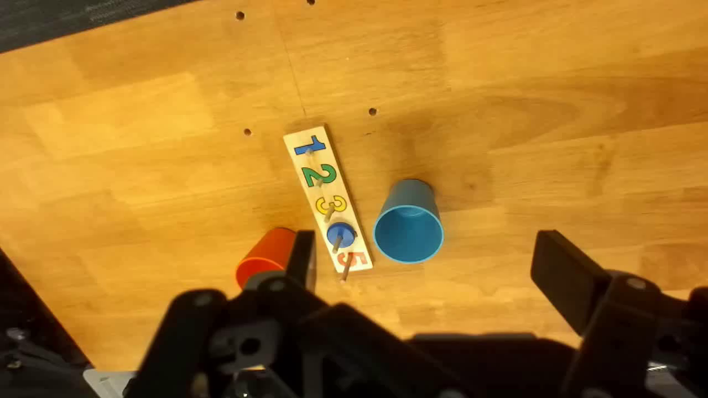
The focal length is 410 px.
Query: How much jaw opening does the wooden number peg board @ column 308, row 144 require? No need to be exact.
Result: Approximately 6 centimetres.
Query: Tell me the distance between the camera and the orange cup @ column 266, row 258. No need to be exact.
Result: Roughly 50 centimetres from the viewpoint.
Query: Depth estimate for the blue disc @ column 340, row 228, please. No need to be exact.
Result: Approximately 53 centimetres.
